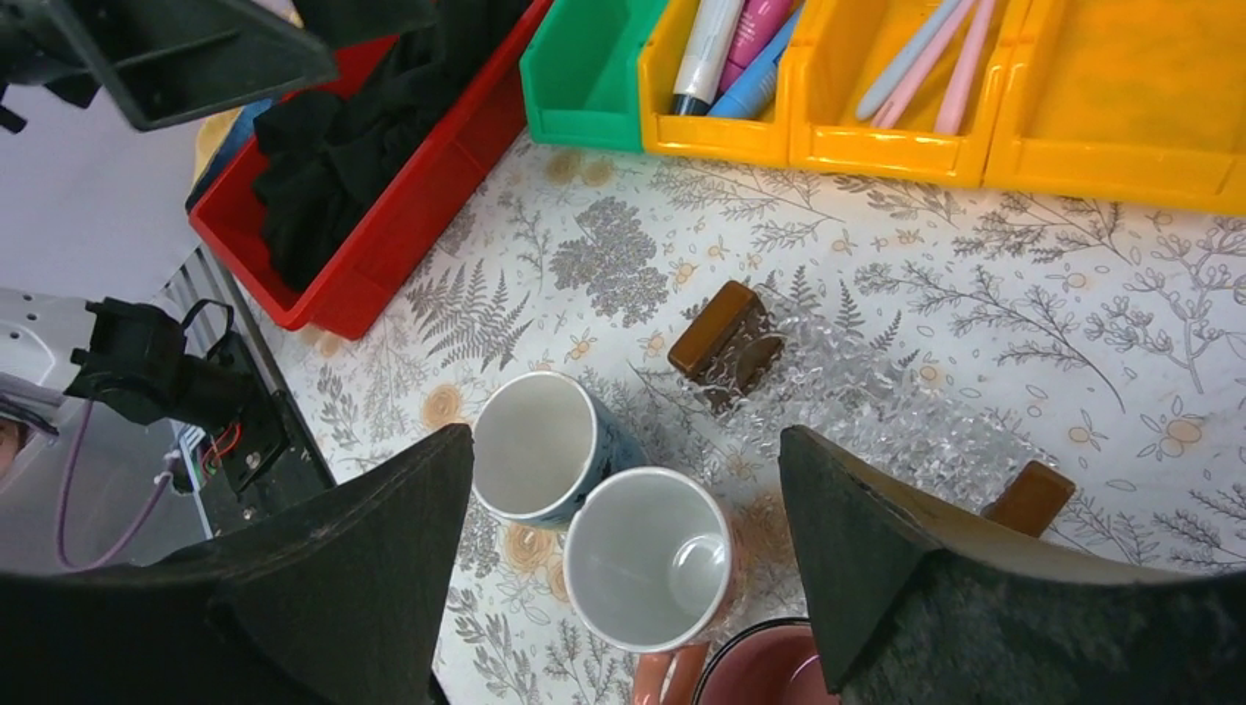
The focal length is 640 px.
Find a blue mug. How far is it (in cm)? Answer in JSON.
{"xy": [556, 444], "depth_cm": 38.6}
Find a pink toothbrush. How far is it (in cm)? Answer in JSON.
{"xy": [889, 113], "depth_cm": 42.3}
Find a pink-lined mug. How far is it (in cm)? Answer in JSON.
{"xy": [651, 557], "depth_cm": 36.4}
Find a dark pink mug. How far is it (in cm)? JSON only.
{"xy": [763, 669], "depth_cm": 27.4}
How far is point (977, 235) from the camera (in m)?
0.389
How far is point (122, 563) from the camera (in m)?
0.629
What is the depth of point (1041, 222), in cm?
37.5
